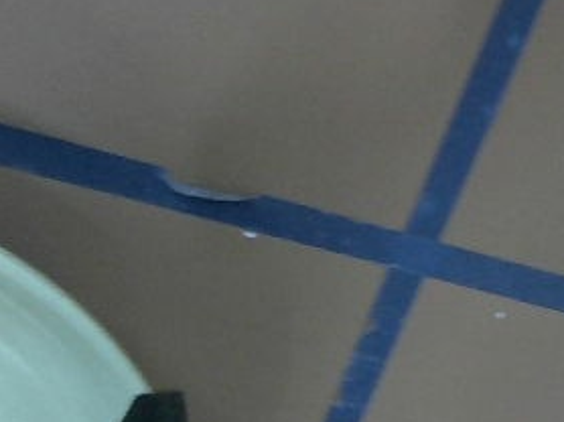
Is it the spot at (x=51, y=293) or the spot at (x=313, y=362) that's closer to the camera?
Answer:
spot at (x=51, y=293)
what depth is the spot at (x=358, y=118) at
(Unit: inches) Just the number.
Answer:
8.6
how far away is the spot at (x=429, y=238) from the spot at (x=481, y=175)
(Unit: inches) Just the number.
Answer:
0.8
What's the range from the camera to the spot at (x=112, y=256)? (Unit: inches) Just the number.
Answer:
9.0
I'd like the distance from the camera to the spot at (x=325, y=370). (Unit: inches) Just the number.
Answer:
9.6
